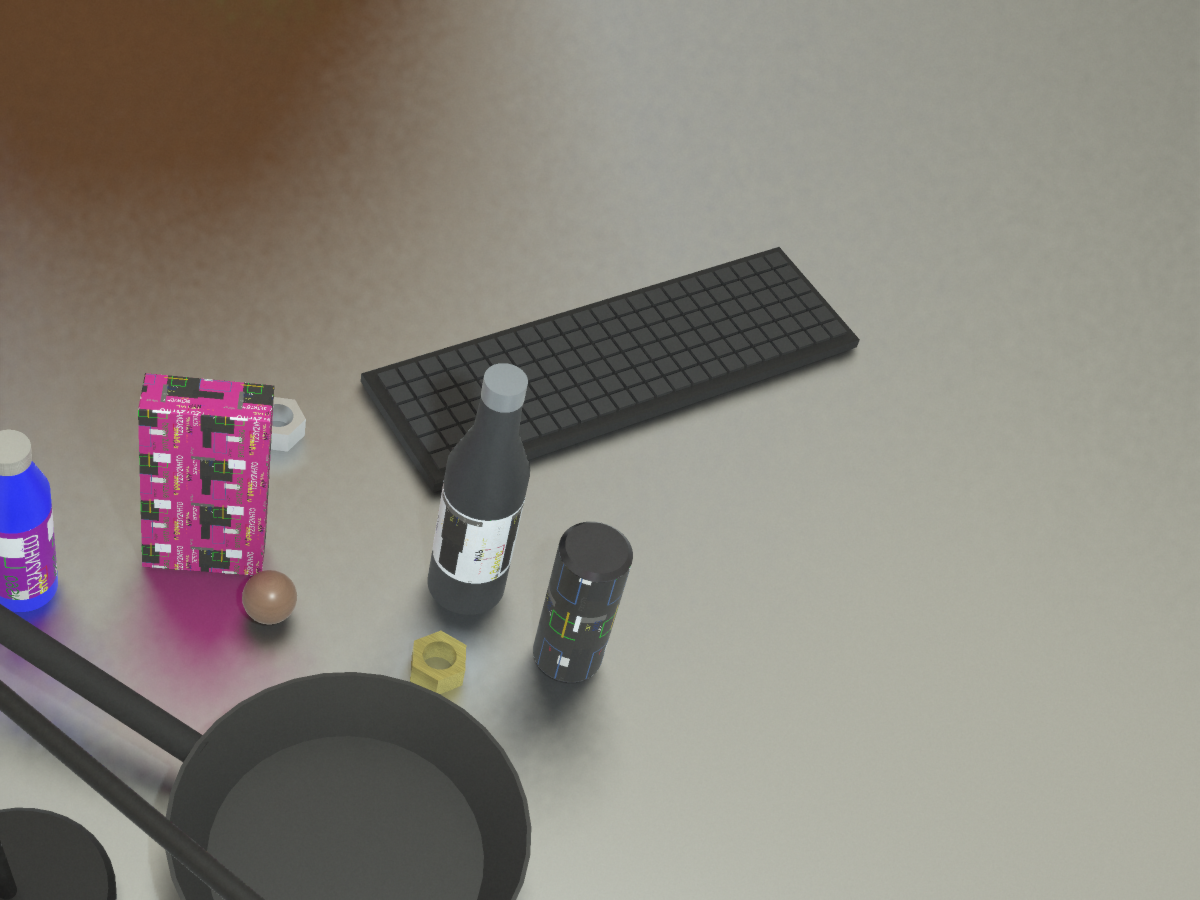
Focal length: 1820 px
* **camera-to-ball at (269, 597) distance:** 4.3 feet
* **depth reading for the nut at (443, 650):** 4.4 feet
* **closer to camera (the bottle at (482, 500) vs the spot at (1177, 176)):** The bottle at (482, 500)
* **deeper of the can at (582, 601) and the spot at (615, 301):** The spot at (615, 301)
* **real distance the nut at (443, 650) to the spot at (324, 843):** 0.6 feet
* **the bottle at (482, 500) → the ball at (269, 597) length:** 0.6 feet
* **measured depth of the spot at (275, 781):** 4.1 feet
